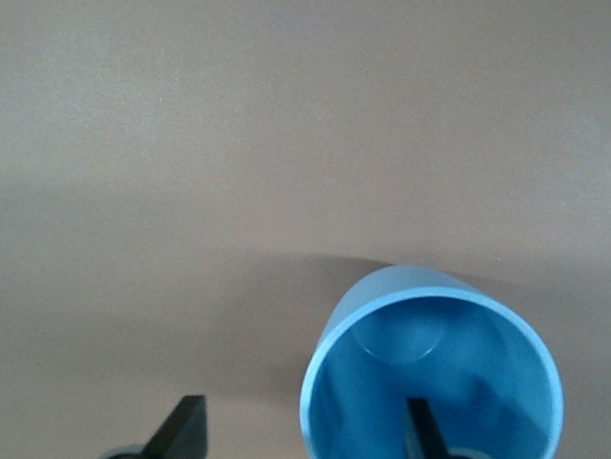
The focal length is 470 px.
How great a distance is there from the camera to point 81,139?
24.4 cm

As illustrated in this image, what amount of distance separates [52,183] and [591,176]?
27.2 centimetres

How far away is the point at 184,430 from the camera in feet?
0.45

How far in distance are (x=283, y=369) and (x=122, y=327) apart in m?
0.09

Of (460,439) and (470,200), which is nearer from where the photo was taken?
(460,439)

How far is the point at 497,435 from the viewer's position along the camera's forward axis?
15.9 centimetres

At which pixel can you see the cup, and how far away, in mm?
(433, 355), 234 mm

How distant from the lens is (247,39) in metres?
0.23

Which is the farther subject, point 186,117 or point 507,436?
point 186,117

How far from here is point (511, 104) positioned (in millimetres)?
223

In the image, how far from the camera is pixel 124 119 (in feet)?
0.79

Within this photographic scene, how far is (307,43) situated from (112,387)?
0.21 metres

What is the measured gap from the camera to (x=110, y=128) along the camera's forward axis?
0.24 meters

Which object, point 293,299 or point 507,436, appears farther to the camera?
point 293,299

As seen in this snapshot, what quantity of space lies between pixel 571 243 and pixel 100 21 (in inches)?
10.19

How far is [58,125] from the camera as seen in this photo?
0.24m

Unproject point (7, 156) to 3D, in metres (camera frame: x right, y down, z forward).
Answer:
(-0.151, -0.037, 0.249)

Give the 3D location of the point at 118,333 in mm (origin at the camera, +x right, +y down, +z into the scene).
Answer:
(-99, 55, 253)
